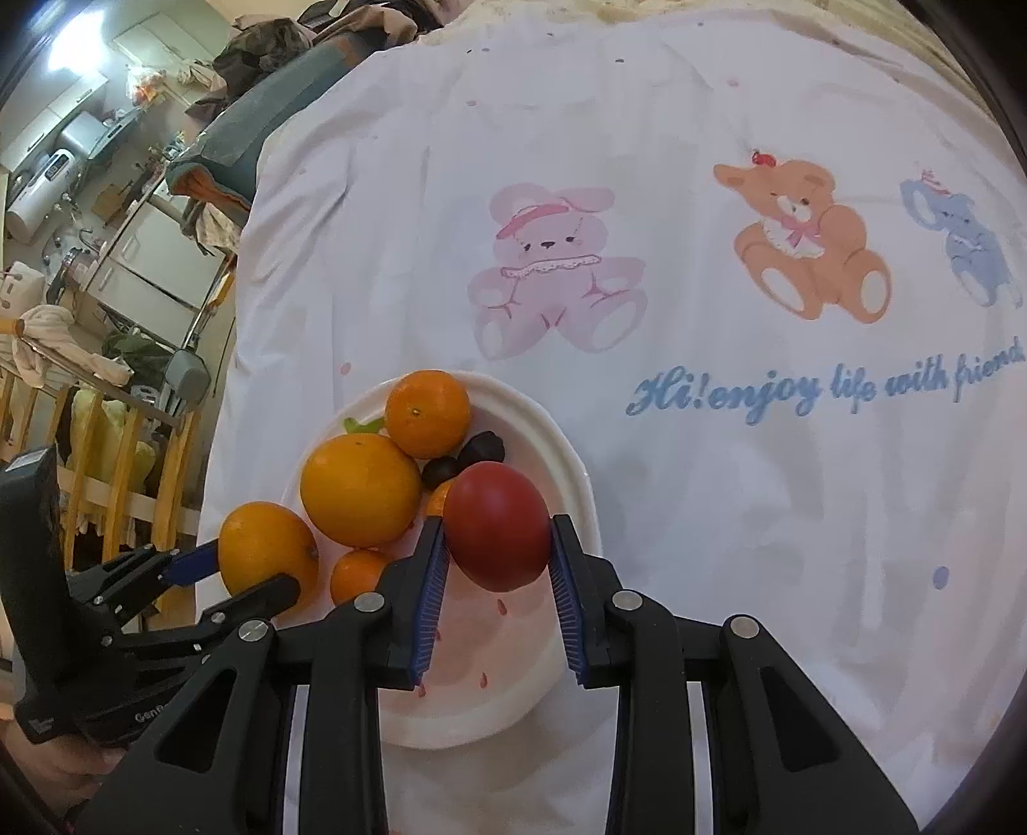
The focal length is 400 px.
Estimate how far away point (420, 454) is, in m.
0.193
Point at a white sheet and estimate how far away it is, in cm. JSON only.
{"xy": [551, 111], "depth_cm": 28.1}
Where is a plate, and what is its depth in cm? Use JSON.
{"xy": [497, 656], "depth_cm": 16.5}
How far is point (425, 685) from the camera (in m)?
0.170
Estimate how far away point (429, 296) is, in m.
0.253
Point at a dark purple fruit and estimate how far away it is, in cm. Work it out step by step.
Position in the image: (486, 444)
Endpoints: (458, 454), (504, 444)
Size in pixels = sqrt((504 - 458)^2 + (454 - 444)^2) = 47 px
Real size ≈ 2.3 cm
Distance from the camera = focal length * real size / size in pixels = 400 * 2.3 / 47 = 19.6 cm
